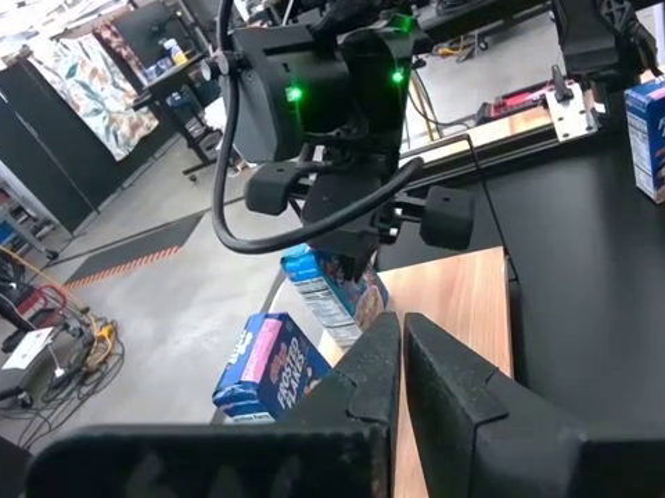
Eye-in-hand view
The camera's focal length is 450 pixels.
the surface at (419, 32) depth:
0.315 m
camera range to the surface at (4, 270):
2.952 m
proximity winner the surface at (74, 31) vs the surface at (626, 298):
the surface at (626, 298)
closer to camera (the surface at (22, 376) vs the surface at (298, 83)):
the surface at (298, 83)
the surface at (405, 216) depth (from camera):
0.360 m
